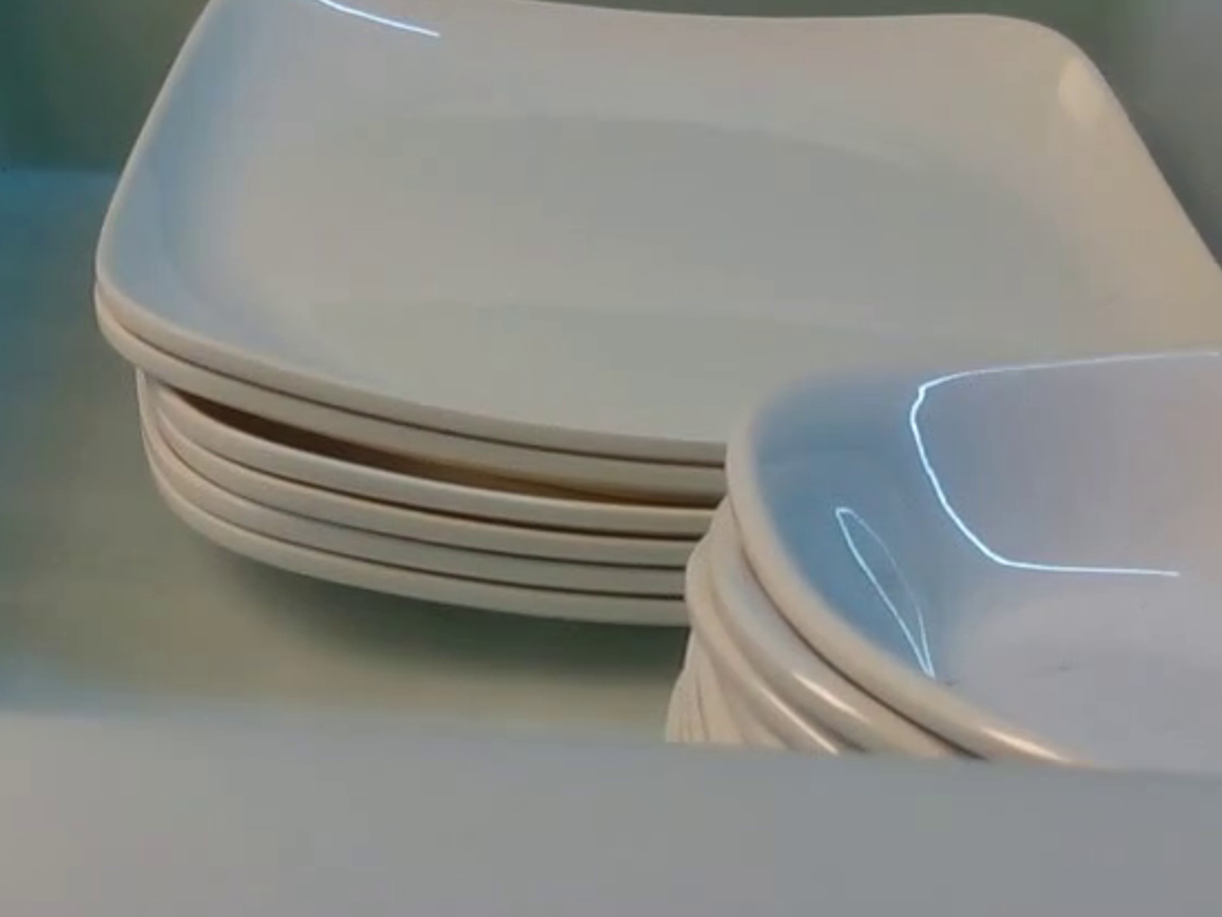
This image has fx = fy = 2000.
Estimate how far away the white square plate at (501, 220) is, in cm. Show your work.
Actual size ≈ 24.1 cm
Edge pixels: (121, 186), (1218, 268)
Size in the image = √((1218 - 121)² + (268 - 186)²) = 1100 px
Depth = focal length × actual size / size in the image = 2000 × 24.1 / 1100 = 43.8 cm
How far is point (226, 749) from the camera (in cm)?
13.0
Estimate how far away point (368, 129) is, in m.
0.482
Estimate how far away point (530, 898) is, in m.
0.123
